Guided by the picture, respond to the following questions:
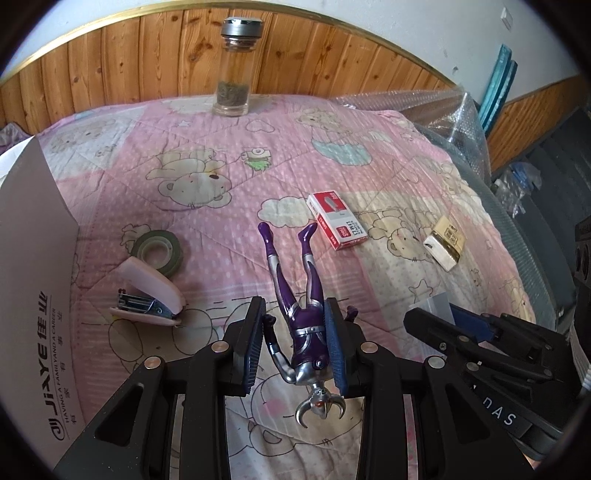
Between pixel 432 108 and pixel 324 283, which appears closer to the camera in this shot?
pixel 324 283

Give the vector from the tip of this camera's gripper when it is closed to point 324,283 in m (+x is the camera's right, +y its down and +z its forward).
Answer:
(0.028, 0.000, 0.068)

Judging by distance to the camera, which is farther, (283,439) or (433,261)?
(433,261)

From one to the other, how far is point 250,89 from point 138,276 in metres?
0.365

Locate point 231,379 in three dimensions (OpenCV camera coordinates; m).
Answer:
(-0.021, 0.047, 0.068)

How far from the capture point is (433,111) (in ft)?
1.849

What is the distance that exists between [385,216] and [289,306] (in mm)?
206

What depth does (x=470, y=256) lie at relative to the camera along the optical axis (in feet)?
0.915

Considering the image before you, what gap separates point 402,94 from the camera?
51.0 centimetres

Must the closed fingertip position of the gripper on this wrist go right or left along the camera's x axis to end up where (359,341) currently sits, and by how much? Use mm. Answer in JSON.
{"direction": "right", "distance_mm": 28}

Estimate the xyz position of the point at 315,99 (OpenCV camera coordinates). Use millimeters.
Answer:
(55, -342, 460)

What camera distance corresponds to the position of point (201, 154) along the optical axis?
0.266 meters

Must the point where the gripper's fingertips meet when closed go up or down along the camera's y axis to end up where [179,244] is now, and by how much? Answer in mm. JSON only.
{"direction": "up", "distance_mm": 34}

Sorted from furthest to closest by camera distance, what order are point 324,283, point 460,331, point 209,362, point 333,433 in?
point 324,283
point 333,433
point 460,331
point 209,362

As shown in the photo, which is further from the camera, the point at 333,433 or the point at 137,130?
the point at 137,130

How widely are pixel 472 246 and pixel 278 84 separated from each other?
1.714 feet

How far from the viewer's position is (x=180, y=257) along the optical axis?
0.177m

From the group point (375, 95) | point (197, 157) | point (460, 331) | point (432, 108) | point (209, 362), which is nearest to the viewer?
point (209, 362)

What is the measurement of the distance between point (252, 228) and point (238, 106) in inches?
10.54

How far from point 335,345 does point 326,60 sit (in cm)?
57.7

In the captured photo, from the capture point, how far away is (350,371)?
7.0 centimetres

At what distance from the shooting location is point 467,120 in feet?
1.776

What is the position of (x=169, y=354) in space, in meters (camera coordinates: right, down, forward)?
(-0.089, 0.080, 0.134)

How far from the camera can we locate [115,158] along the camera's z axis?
23.2 centimetres

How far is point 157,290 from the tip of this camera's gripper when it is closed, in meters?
0.093

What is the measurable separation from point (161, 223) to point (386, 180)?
31.7 cm

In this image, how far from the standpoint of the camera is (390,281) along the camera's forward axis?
0.709 feet
